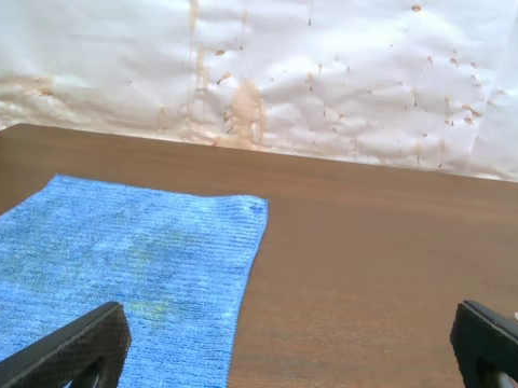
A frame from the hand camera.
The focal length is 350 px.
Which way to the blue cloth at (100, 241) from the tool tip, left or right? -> Left
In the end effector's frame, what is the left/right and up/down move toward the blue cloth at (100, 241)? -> Left: 20.9 cm, then down: 13.7 cm
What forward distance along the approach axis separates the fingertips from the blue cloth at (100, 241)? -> 22.7 cm
